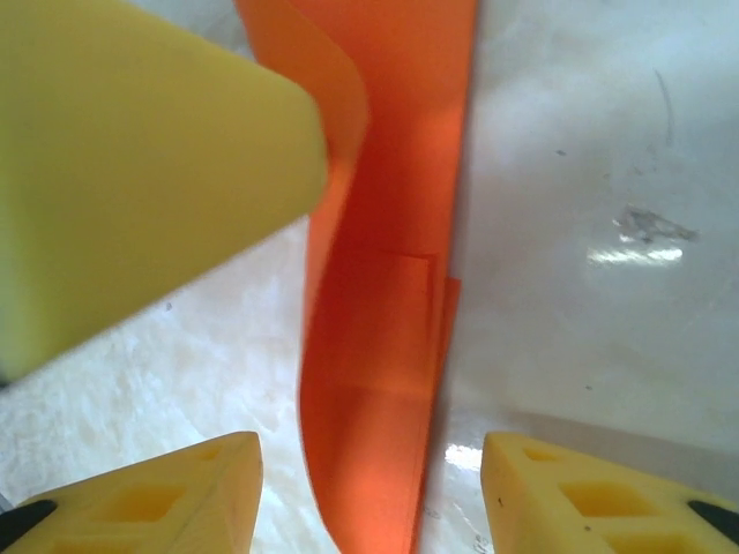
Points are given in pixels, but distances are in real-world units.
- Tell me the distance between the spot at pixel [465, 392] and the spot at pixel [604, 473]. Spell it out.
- Four centimetres.
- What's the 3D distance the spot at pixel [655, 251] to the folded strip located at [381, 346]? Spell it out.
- Seven centimetres.
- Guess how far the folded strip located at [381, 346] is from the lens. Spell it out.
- Twelve centimetres.
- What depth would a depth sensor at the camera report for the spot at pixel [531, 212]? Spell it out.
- Ten centimetres.
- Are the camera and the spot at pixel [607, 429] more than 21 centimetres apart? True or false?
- False.
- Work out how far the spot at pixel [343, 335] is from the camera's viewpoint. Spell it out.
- Thirteen centimetres.
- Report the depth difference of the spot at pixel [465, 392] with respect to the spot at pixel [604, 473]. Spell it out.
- Four centimetres.
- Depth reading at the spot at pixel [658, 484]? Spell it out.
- Seven centimetres.
